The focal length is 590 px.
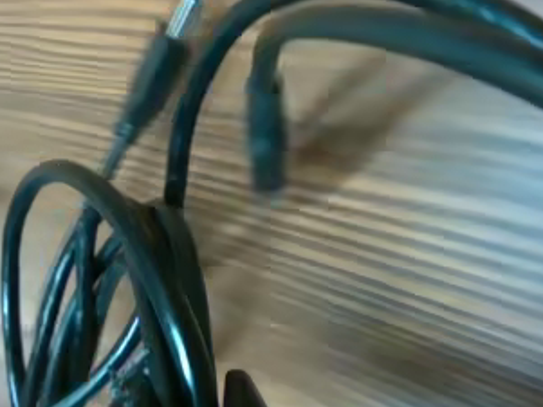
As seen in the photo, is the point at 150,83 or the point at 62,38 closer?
the point at 150,83

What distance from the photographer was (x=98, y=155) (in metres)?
0.204

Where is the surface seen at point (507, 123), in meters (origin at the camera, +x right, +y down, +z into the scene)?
(0.048, -0.017, 0.125)

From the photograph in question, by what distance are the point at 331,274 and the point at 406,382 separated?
30 mm

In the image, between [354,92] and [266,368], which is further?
[266,368]

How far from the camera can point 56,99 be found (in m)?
0.217

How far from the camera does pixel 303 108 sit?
15.3 cm

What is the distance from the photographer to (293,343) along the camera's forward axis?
0.522 ft

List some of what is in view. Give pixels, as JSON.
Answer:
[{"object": "cables", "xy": [159, 269]}]

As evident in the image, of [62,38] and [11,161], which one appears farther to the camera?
[11,161]

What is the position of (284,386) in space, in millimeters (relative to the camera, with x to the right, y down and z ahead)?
(3, 50, 162)

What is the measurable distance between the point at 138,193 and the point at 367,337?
8.9 cm

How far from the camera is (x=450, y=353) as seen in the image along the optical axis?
0.442 feet

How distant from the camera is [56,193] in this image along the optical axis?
0.710 ft

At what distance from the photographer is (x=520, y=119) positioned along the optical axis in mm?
123

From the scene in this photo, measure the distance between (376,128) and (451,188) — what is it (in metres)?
0.022

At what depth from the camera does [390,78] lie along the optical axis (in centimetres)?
13.8

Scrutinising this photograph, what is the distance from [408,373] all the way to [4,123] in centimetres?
19.2
